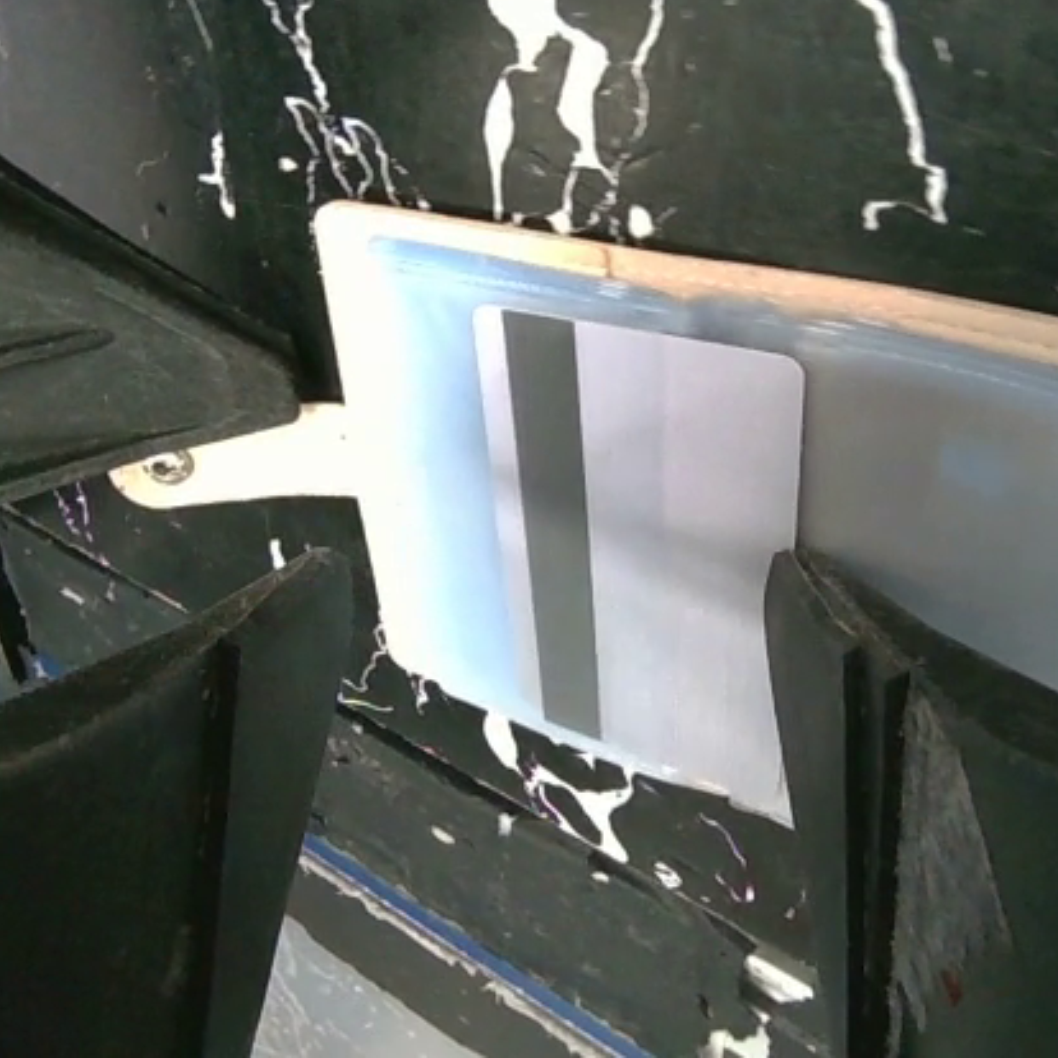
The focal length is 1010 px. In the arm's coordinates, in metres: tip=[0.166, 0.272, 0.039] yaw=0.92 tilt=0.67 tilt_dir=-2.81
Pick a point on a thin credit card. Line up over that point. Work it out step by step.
Thin credit card: at (642, 445)
Spot straight below the gripper: (631, 503)
Gap right in the image ~ 0.002 m
Gap up in the image ~ 0.011 m
Image right, in the arm's axes = (cos(yaw), sin(yaw)) = (cos(0.92), sin(0.92)) = (0.606, 0.796)
Image up, in the arm's axes = (-sin(yaw), cos(yaw)) = (-0.796, 0.606)
Move = gap right * image right + gap up * image up = 0.002 * (0.606, 0.796) + 0.011 * (-0.796, 0.606) = (-0.008, 0.008) m
New position = tip + move = (0.166, 0.272) + (-0.008, 0.008) = (0.158, 0.280) m
Distance to move = sqrt((-0.008)**2 + 0.008**2) = 0.011 m
Already lined up (within 0.02 m)? 0.011 < 0.02, so yes
